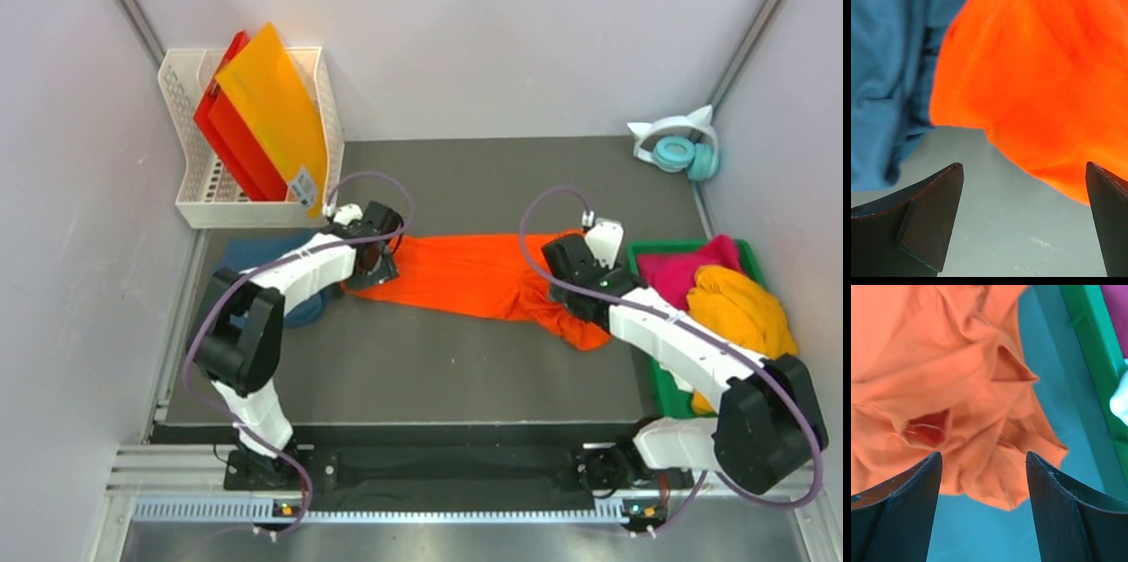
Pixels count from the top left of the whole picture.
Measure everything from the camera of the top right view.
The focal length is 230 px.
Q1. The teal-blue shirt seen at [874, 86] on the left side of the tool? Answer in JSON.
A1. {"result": true}

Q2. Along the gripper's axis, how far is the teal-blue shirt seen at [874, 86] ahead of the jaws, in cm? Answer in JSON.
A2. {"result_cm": 3.0}

